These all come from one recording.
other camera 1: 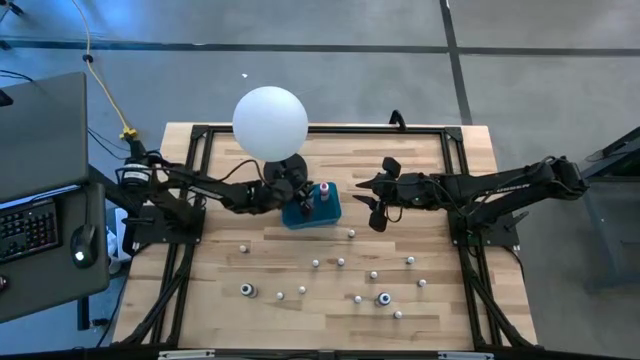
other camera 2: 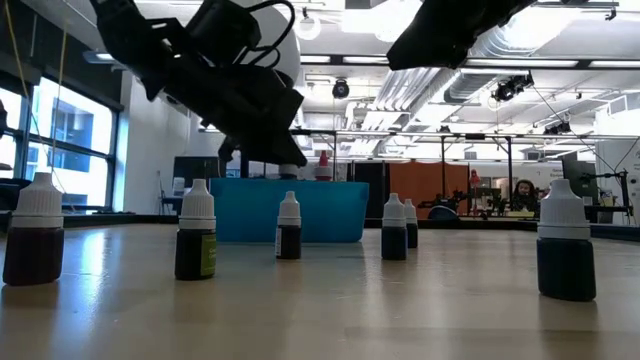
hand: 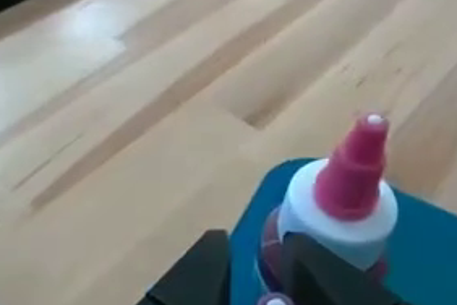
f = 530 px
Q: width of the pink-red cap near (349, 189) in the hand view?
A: Approximately 12 mm.
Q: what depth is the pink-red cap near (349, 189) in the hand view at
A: Maybe 117 mm.
